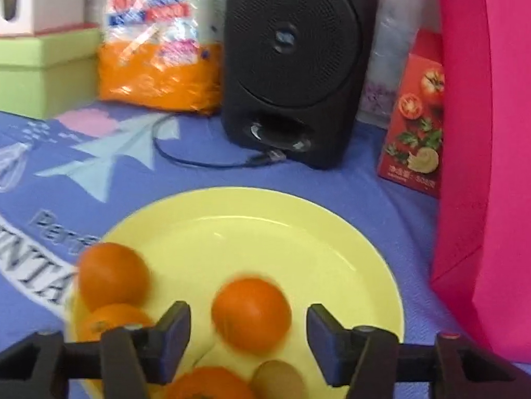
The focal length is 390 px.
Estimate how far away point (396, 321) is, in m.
0.192
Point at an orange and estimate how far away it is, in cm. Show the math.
Location: (249, 311)
Endpoints: (224, 286), (281, 343)
Apparent size = √((281 − 224)² + (343 − 286)²) = 81 px
Real size ≈ 4.2 cm
Depth = focal length × real size ÷ apparent size = 390 × 4.2 ÷ 81 = 20.2 cm
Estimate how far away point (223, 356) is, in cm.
19.2
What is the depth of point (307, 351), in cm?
19.7
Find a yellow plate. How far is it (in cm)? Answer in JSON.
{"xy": [197, 240], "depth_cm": 25.5}
